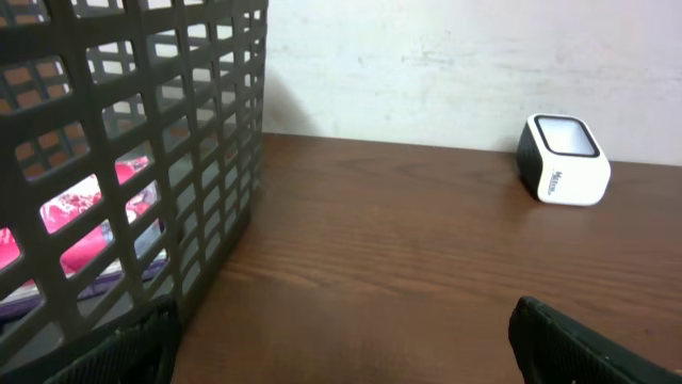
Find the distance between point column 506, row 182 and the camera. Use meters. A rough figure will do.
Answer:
about 0.51 m
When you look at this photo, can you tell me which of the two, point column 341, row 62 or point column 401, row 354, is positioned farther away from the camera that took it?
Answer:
point column 341, row 62
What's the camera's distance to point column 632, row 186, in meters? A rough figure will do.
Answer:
about 0.52 m
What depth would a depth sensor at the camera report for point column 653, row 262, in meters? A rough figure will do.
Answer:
about 0.38 m
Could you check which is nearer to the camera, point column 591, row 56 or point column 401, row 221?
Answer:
point column 401, row 221
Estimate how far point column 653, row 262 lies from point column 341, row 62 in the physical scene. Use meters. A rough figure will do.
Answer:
about 0.46 m
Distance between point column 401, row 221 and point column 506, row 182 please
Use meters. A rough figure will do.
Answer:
about 0.20 m
